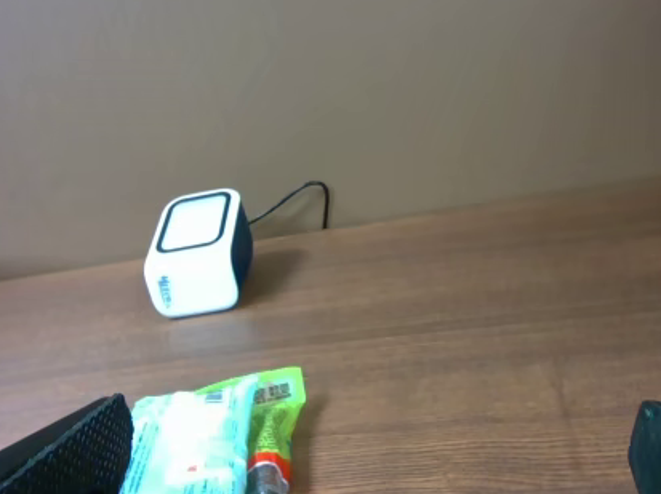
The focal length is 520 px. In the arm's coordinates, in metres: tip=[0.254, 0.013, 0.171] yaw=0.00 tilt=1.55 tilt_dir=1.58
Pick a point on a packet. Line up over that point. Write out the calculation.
Packet: at (280, 395)
Going straight down, the gripper lands: below the picture
Gap right in the picture ≈ -0.100 m
Gap up in the picture ≈ 0.194 m
Picture right, in the arm's axes = (cos(yaw), sin(yaw)) = (cos(0.00), sin(0.00)) = (1.000, 0.000)
Picture up, in the arm's axes = (-sin(yaw), cos(yaw)) = (0.000, 1.000)
Move = gap right · picture right + gap up · picture up = -0.100 · (1.000, 0.000) + 0.194 · (0.000, 1.000) = (-0.100, 0.194) m
New position = tip + move = (0.254, 0.013) + (-0.100, 0.194) = (0.154, 0.207) m
Distance to move = √((-0.100)² + 0.194²) = 0.218 m
Lined up already (within 0.02 m)? 0.218 ≥ 0.02, so no
